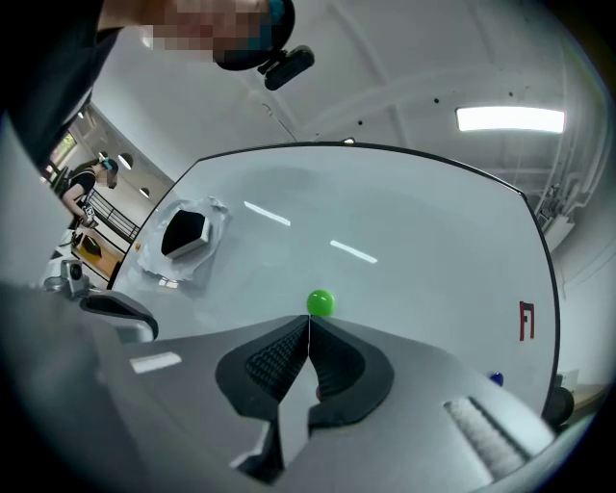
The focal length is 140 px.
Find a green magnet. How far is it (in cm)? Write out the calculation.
Location: (320, 302)
Edge pixels: (306, 302), (334, 302)
Size in the image = 334 - 306 = 28 px
Physical size ≈ 3.0 cm
Distance = focal length · physical size / size in the image = 140 · 3.0 / 28 = 15.0 cm
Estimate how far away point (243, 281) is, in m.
0.184
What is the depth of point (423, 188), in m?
0.205
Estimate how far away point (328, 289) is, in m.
0.159
